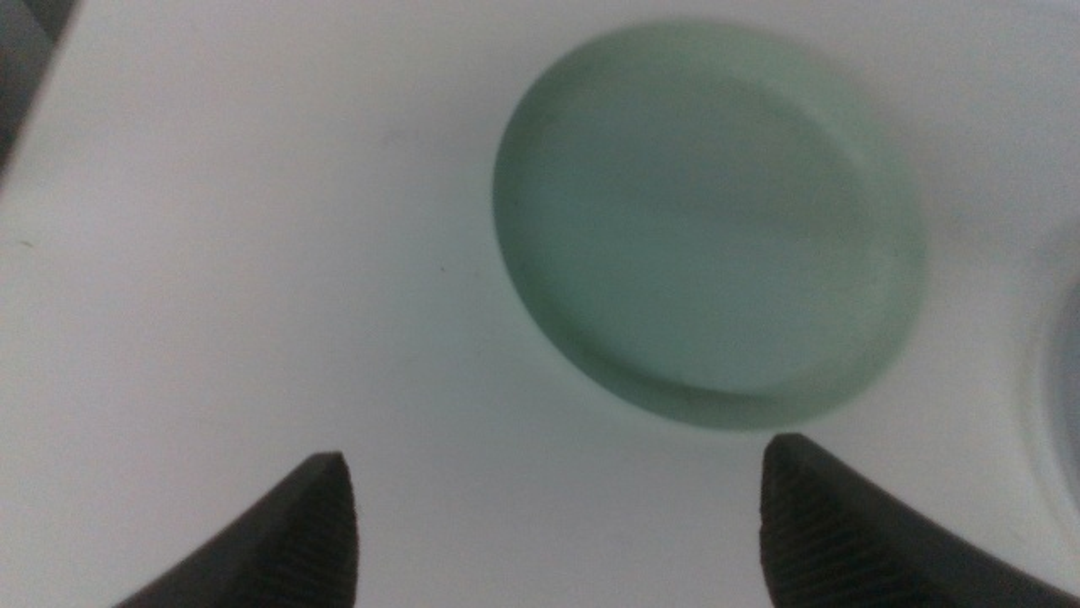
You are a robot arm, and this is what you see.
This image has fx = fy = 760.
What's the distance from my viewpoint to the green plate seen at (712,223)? 0.327 m
